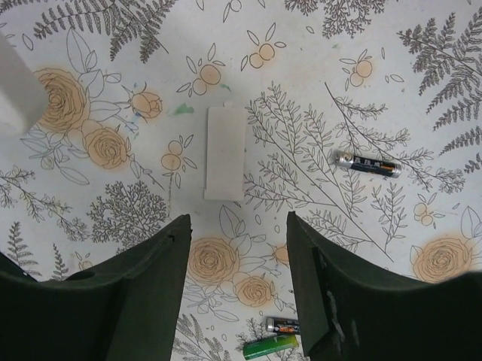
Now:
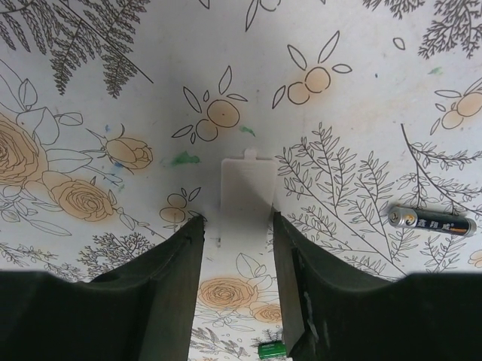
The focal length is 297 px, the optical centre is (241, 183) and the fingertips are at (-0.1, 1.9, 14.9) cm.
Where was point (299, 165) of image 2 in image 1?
[262, 115]
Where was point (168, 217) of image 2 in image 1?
[167, 164]
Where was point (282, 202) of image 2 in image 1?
[252, 149]
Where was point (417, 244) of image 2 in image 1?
[366, 195]
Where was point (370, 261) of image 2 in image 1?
[332, 216]
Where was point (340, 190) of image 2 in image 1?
[294, 138]
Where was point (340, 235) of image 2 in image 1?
[301, 185]
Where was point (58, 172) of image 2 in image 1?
[94, 121]
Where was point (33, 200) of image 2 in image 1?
[69, 147]
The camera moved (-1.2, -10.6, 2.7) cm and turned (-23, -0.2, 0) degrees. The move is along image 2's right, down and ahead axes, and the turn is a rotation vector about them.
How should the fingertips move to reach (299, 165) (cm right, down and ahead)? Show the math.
Match in image 1: (262, 115)
Lens distortion: small
Corrected for the turn = (262, 115) rotated by (23, 0.2, 0) degrees = (267, -32)
Disparity in y = -32 − 165 = -197 px
Pixels from centre = -32 − 183 = -215 px
Depth = (focal length × move down − pixels from centre × move ahead) ÷ disparity = (297 × (-10.6) − (-215) × 2.7) ÷ (-197) = (-3148.2 − (-580.5)) ÷ (-197) = -2567.7 ÷ (-197) = 13.0 cm
Right of the camera = (x − centre x) × depth ÷ focal length = (299 − 241) × 13.0 ÷ 297 = 2.5 cm
Down from the camera = (y − centre y) × depth ÷ focal length = (165 − 183) × 13.0 ÷ 297 = -0.8 cm
From the fingertips = (right, down, depth) − fingertips = (2.5, -0.8, 13.0) − (-0.1, 1.9, 14.9) = (2.6, -2.7, -1.9) cm
Would the fingertips close on that exact spot? no
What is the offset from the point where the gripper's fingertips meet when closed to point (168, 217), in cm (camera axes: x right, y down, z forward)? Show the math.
Match in image 1: (167, 164)
Lens distortion: small
Corrected for the turn = (167, 164) rotated by (23, 0.2, 0) degrees = (160, 34)
Disparity in y = 34 − 217 = -183 px
Pixels from centre = 34 − 183 = -149 px
Depth = (focal length × move down − pixels from centre × move ahead) ÷ disparity = (297 × (-10.6) − (-149) × 2.7) ÷ (-183) = (-3148.2 − (-402.3)) ÷ (-183) = -2745.9 ÷ (-183) = 15.0 cm
Right of the camera = (x − centre x) × depth ÷ focal length = (168 − 241) × 15.0 ÷ 297 = -3.7 cm
Down from the camera = (y − centre y) × depth ÷ focal length = (217 − 183) × 15.0 ÷ 297 = 1.7 cm
From the fingertips = (right, down, depth) − fingertips = (-3.7, 1.7, 15.0) − (-0.1, 1.9, 14.9) = (-3.6, -0.2, 0.1) cm
Would the fingertips close on that exact spot? maybe
